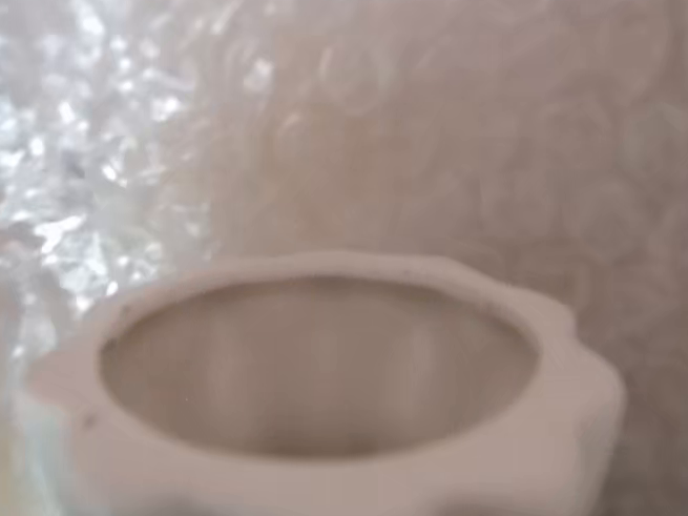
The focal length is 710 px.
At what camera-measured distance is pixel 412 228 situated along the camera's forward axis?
108 mm

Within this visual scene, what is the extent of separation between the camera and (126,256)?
138 millimetres

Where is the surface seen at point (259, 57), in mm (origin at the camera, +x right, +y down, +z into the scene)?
(-14, -31, 115)

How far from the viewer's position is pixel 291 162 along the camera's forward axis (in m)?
0.116

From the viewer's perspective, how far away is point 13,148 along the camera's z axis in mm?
150

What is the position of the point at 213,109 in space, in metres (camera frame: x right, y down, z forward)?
(-0.023, -0.025, 0.122)

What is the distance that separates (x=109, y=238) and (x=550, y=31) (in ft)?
0.299

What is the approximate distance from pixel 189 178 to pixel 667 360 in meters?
0.081

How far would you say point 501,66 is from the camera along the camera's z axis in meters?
0.097

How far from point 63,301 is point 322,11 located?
0.274 feet

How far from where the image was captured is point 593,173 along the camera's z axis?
0.308 feet

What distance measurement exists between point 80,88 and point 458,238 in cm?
8.1

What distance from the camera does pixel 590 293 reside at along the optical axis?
9.7 cm

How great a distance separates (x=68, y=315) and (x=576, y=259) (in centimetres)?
10.5

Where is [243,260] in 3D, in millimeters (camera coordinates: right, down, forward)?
(-18, 0, 125)

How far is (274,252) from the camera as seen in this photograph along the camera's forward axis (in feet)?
0.396

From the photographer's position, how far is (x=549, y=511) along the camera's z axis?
0.216 feet
